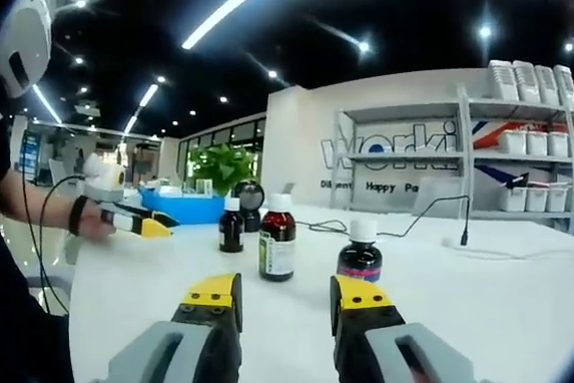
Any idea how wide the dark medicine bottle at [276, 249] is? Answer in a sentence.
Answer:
The estimated width of the dark medicine bottle at [276, 249] is 4.5 centimetres.
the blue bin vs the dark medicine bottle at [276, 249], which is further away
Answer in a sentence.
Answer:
From the camera's viewpoint, the farther of the blue bin and the dark medicine bottle at [276, 249] is the blue bin.
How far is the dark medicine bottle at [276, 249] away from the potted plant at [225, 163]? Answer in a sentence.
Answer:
The Euclidean distance from the dark medicine bottle at [276, 249] to the potted plant at [225, 163] measures 70.0 centimetres.
